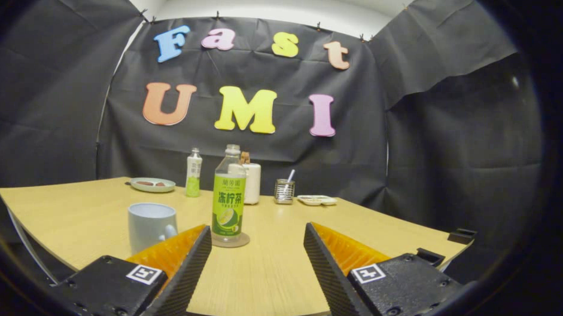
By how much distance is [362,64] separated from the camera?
109.9 centimetres

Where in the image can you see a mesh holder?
(283, 191)

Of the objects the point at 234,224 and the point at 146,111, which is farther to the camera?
the point at 146,111

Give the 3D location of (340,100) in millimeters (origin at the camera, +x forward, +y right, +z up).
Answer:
(1067, 358, 389)

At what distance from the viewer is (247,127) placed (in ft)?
3.284

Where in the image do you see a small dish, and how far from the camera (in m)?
(316,201), 0.763 m

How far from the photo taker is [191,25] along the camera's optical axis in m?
0.963

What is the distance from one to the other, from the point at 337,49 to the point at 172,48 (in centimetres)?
114.8

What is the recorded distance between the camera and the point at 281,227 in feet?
1.506

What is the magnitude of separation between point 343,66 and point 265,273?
51.63 inches

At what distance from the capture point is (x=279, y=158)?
1.021 metres

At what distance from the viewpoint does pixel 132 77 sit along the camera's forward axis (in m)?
0.853

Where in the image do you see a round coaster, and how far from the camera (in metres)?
(239, 242), 0.336 metres

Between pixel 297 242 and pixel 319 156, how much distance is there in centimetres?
74.3

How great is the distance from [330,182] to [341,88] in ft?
2.129

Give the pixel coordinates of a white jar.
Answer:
[251,181]

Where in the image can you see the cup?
(151,226)

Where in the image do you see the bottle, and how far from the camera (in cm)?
(230, 197), 32.7 cm

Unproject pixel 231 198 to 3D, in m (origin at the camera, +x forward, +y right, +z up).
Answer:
(0.328, -0.087, -0.083)

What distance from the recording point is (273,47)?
3.452 ft

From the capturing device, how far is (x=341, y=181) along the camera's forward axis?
104.9cm

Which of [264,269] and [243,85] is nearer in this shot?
[264,269]

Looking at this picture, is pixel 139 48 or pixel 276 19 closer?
pixel 139 48
